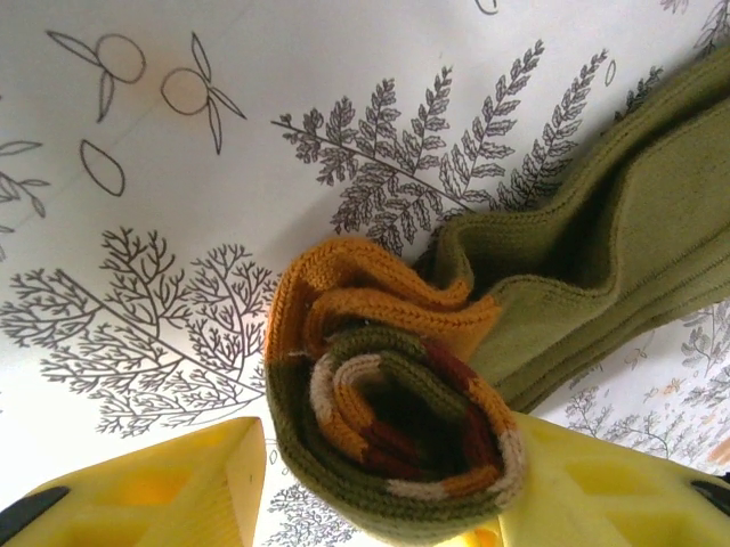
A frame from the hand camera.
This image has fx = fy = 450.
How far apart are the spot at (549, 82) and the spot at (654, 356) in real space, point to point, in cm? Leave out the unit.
15.4

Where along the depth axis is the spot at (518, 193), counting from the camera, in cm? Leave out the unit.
10.6

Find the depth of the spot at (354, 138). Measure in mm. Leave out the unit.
82

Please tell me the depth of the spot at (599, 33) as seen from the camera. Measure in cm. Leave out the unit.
9.1

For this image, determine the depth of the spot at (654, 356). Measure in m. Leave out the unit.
0.194

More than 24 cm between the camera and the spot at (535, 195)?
no

